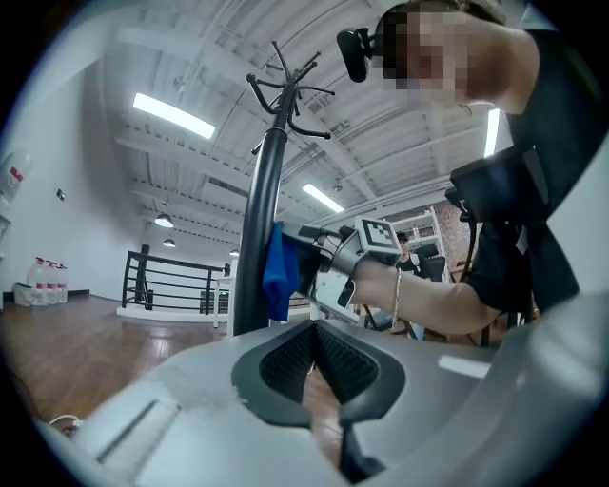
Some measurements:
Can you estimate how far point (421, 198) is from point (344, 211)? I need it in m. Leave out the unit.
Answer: 1.90
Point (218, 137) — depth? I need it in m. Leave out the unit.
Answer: 1.85
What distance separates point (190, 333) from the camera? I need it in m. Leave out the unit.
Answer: 1.35
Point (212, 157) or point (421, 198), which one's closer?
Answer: point (212, 157)
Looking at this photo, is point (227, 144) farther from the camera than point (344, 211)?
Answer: No.
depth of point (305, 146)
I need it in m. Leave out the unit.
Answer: 2.19
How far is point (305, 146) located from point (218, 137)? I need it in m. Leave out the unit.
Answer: 1.53
